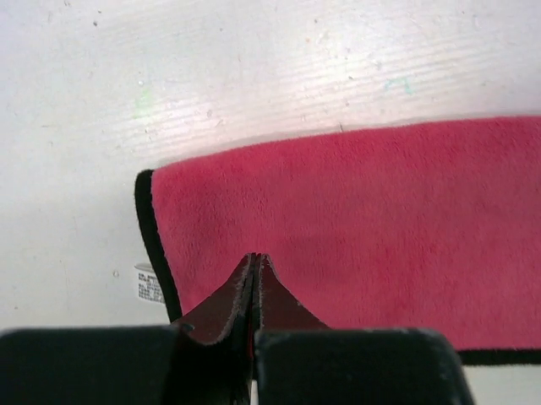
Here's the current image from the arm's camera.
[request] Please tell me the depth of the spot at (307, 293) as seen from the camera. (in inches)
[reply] 7.4 in.
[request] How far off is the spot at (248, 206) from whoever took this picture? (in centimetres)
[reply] 17.4 cm.
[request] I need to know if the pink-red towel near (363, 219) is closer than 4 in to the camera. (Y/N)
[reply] N.
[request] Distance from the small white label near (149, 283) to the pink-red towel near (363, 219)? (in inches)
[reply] 5.3 in.
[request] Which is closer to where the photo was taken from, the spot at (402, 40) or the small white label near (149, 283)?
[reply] The spot at (402, 40).
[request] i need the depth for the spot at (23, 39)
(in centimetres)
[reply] 18.2 cm.
